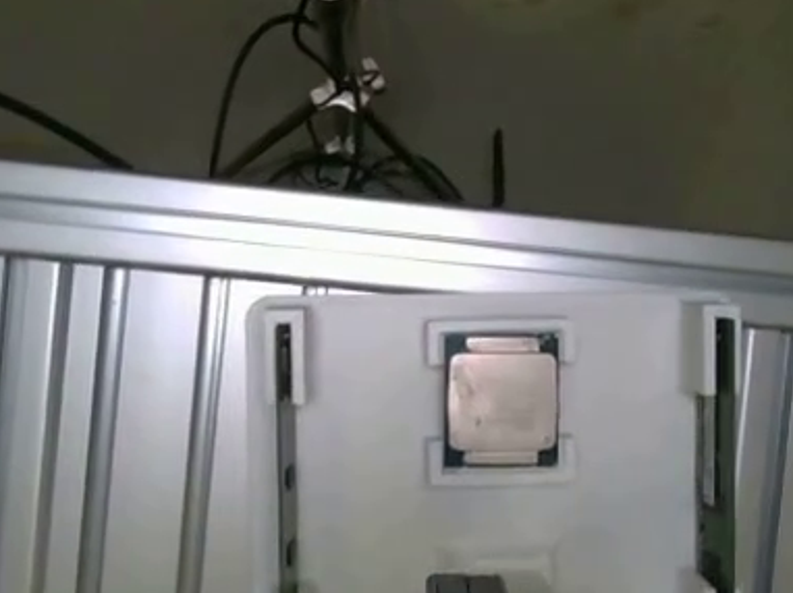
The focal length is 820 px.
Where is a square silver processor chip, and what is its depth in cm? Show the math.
Pixel: (499, 378)
Endpoints: (502, 336), (502, 465)
Apparent span = 465 - 336 = 129 px
True span ≈ 5.0 cm
Distance from the camera = focal length · true span / apparent span = 820 · 5.0 / 129 = 31.8 cm
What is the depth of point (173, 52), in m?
1.171
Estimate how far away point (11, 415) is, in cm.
32.0
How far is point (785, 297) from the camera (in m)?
0.343
